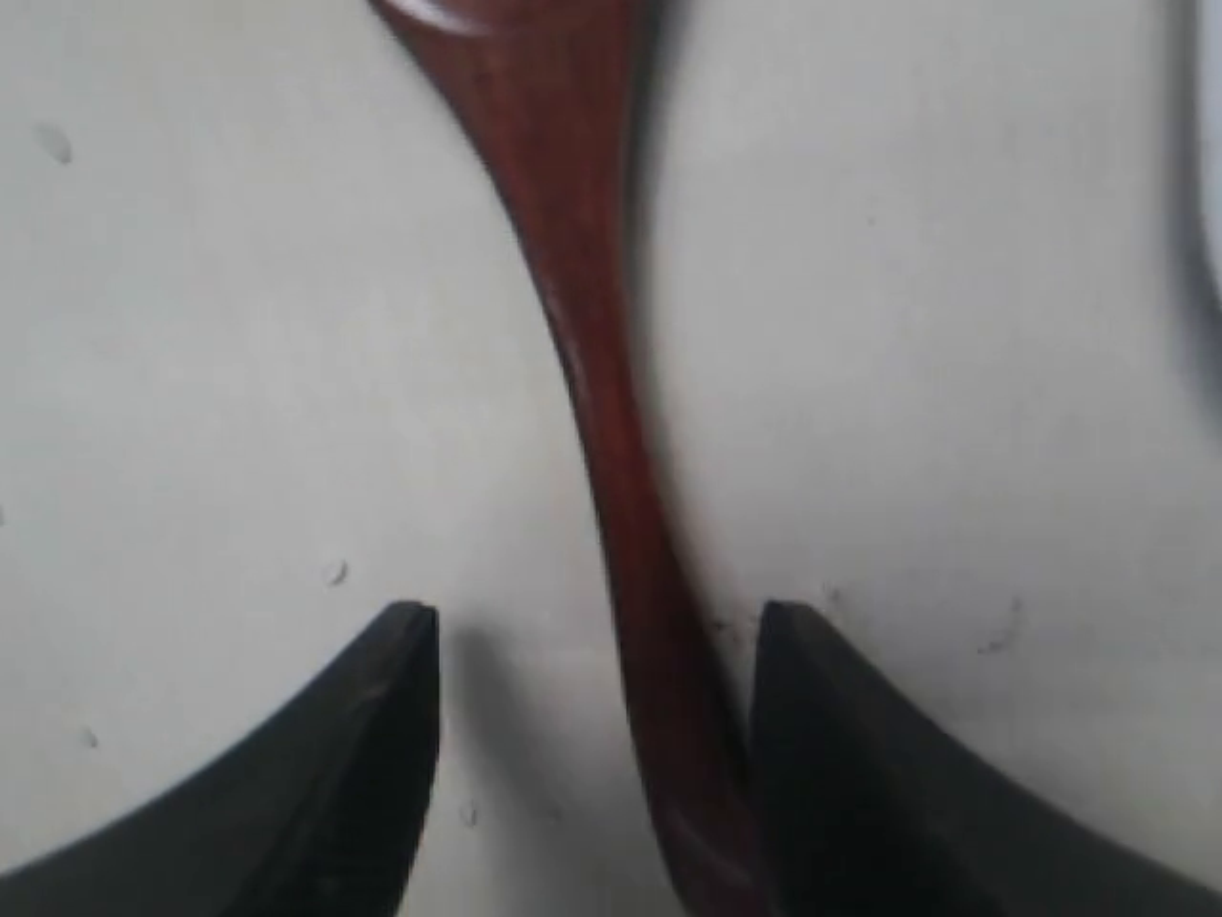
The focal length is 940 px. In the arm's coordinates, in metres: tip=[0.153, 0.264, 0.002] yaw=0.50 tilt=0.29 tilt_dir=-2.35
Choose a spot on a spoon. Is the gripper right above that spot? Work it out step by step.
Spoon: at (531, 75)
Going straight down, the gripper lands at: (611, 651)
Offset right in the picture ≈ -0.010 m
Offset up in the picture ≈ 0.071 m
Picture right, in the arm's axes = (cos(yaw), sin(yaw)) = (cos(0.50), sin(0.50)) = (0.878, 0.479)
Picture up, in the arm's axes = (-sin(yaw), cos(yaw)) = (-0.479, 0.878)
Move = offset right × picture right + offset up × picture up = -0.010 × (0.878, 0.479) + 0.071 × (-0.479, 0.878) = (-0.043, 0.058) m
Goal = tip + move = (0.153, 0.264) + (-0.043, 0.058) = (0.110, 0.322) m
Distance to move = √((-0.043)² + 0.058²) = 0.072 m
Lined up (within 0.02 m)? 0.072 ≥ 0.02, so no
